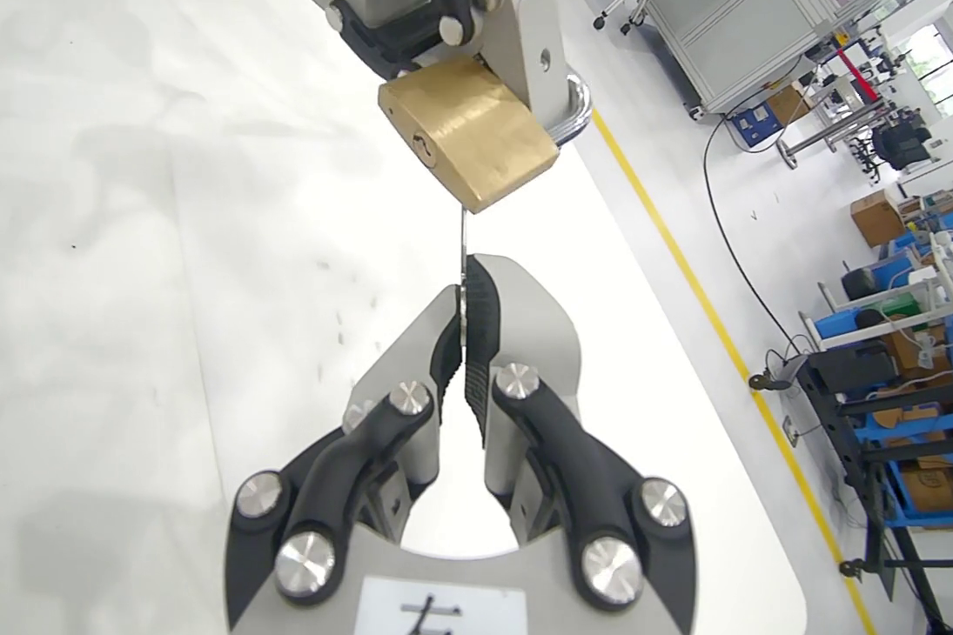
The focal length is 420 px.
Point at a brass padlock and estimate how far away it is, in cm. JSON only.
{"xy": [456, 113], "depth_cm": 11.5}
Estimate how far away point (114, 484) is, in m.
0.184
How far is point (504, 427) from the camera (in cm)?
8.7
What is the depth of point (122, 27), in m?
0.264
